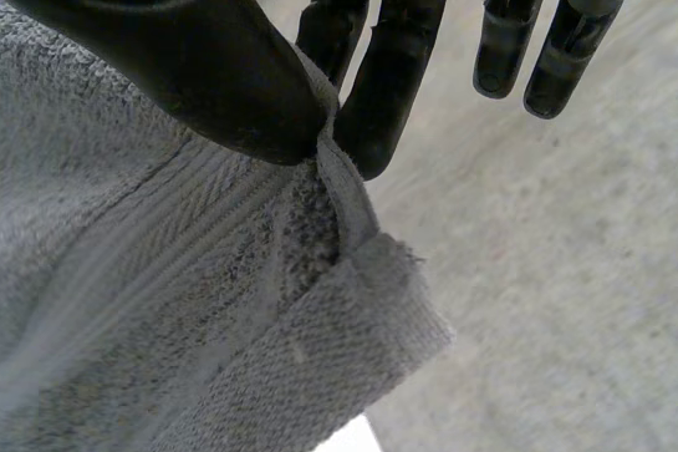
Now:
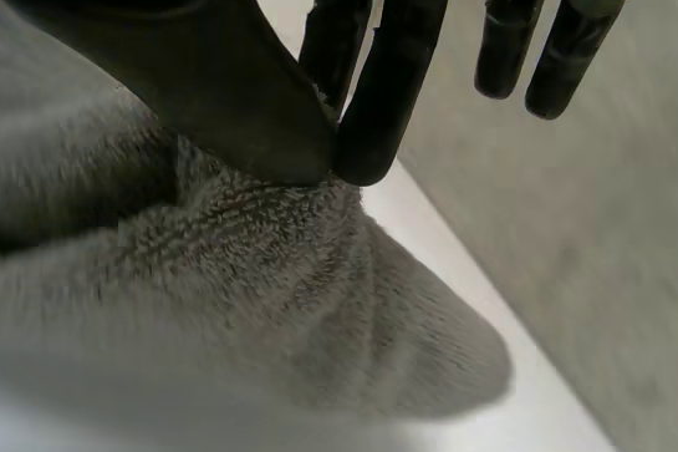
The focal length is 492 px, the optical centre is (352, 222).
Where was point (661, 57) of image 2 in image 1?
[449, 94]
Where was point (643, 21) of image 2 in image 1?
[442, 63]
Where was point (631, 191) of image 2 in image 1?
[410, 198]
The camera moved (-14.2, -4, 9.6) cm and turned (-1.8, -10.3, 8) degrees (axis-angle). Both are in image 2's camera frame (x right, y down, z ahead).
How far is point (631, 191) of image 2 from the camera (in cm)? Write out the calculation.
Match in image 1: (410, 198)
Lens distortion: small
Corrected for the turn = (410, 198) rotated by (1.8, 10.3, -8) degrees = (497, 167)
Parallax in x = 497 - 631 = -134 px
Pixels from centre = 497 - 352 = 145 px
Depth = (focal length · move right - pixels from centre · move ahead) / parallax = (492 · (-14.2) - 145 · 9.6) / (-134) = (-6986.4 - 1392) / (-134) = -8378.4 / (-134) = 62.5 cm
